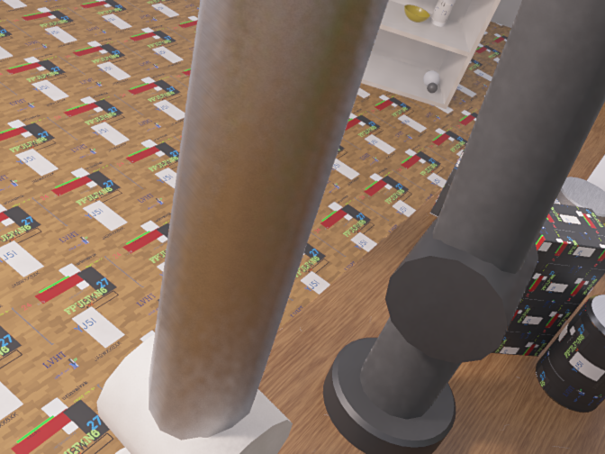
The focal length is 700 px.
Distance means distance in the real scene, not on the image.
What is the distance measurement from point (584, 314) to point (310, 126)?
551 mm

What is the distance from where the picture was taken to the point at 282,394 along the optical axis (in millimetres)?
642

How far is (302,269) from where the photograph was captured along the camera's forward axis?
1812mm

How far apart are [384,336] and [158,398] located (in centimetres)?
26.7

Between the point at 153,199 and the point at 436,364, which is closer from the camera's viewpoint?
the point at 436,364

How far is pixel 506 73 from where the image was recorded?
1.469 ft

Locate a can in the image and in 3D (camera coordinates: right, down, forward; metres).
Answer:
(594, 353), at (0.287, 0.124, 0.693)

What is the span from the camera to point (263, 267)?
11.53 inches

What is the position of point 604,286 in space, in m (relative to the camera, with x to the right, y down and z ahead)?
(0.403, 0.079, 0.942)

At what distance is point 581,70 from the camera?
0.420 m

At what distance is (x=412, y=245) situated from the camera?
88.1cm

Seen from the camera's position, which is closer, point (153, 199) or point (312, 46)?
point (312, 46)

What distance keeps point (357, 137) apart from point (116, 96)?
0.823 meters

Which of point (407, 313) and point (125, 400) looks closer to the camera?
point (125, 400)

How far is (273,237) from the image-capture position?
28.1 centimetres

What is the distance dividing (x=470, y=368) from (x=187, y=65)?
1945mm

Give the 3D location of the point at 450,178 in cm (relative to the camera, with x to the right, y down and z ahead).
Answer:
(19.2, -6.3, 91.0)

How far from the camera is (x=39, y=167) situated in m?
1.803
